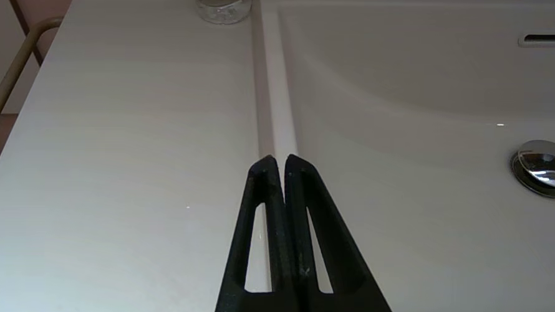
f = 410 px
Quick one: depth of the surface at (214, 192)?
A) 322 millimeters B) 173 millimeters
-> A)
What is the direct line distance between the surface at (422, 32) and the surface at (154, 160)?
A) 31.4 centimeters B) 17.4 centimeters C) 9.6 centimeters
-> A)
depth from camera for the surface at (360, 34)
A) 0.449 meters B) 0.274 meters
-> A)
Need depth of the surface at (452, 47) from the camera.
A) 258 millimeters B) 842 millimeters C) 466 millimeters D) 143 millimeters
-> C)
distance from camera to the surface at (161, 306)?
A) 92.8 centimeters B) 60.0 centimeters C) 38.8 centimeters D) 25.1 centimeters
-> D)
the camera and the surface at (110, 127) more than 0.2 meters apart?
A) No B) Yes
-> B)
